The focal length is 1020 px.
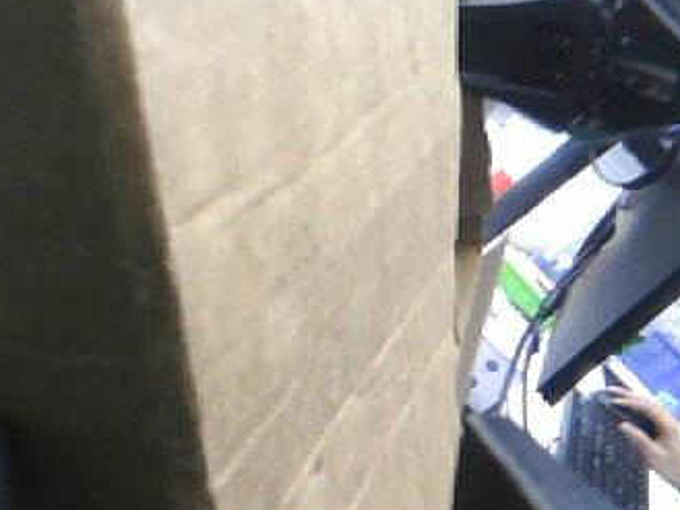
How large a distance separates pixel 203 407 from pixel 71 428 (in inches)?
0.59

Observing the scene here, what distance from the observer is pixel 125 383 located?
110 mm

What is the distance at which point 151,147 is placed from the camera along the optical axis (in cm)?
10.3

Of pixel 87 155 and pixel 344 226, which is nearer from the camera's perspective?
pixel 87 155

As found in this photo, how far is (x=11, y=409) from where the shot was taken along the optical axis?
0.115m

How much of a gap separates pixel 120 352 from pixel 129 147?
0.075ft

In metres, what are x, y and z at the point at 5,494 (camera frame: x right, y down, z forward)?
(-0.036, 0.026, 0.108)

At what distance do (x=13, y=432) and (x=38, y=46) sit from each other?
4.4cm

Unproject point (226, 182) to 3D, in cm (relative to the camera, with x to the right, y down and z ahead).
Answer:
(-1.4, -0.9, 12.1)

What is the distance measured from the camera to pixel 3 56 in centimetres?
9.8

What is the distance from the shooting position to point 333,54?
0.522 feet

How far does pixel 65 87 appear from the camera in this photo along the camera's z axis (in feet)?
0.321

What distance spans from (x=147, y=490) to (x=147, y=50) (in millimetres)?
49

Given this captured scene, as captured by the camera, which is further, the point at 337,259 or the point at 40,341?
the point at 337,259

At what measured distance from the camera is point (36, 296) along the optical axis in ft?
0.355

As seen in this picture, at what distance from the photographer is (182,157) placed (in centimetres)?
11.0

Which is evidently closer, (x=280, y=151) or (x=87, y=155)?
(x=87, y=155)

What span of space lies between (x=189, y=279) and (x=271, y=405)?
32mm

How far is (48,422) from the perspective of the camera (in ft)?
0.374

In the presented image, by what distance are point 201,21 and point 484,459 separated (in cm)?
5.7

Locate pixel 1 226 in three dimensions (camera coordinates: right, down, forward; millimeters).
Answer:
(-36, -3, 106)
